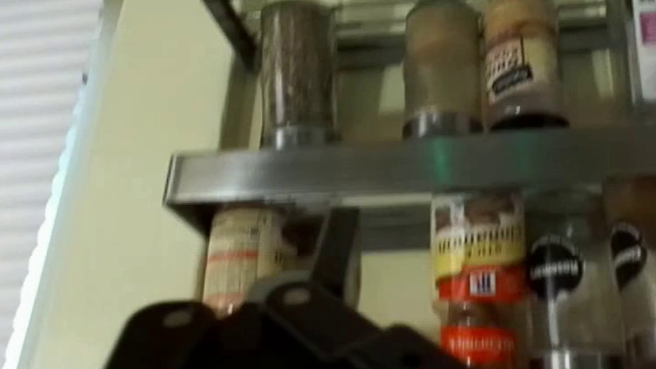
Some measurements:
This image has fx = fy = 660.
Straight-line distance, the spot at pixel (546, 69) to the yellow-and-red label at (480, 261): 0.11 m.
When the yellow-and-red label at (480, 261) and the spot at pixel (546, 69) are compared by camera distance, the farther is the spot at pixel (546, 69).
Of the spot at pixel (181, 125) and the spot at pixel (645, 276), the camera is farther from the spot at pixel (181, 125).
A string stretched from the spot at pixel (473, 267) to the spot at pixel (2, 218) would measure 0.43 m.
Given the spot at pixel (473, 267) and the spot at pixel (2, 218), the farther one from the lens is the spot at pixel (2, 218).
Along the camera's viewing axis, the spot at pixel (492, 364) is 0.27 m out.
